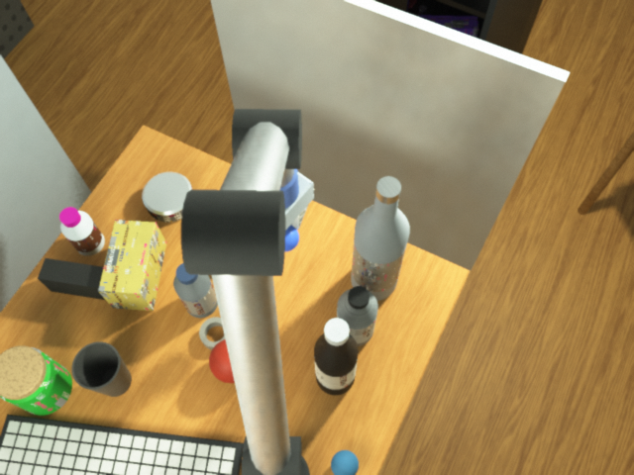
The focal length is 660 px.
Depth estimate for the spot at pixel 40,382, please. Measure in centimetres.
About 90.3 cm.
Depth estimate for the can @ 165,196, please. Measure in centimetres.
About 111.0 cm.
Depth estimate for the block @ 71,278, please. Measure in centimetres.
About 102.4 cm.
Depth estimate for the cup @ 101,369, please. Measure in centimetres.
About 99.8 cm.
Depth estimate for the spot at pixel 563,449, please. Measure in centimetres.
About 169.4 cm.
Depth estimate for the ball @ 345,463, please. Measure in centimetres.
About 91.3 cm.
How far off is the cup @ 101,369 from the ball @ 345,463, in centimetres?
Best guess: 39.4 cm.
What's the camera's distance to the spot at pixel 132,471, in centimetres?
93.5 cm from the camera.
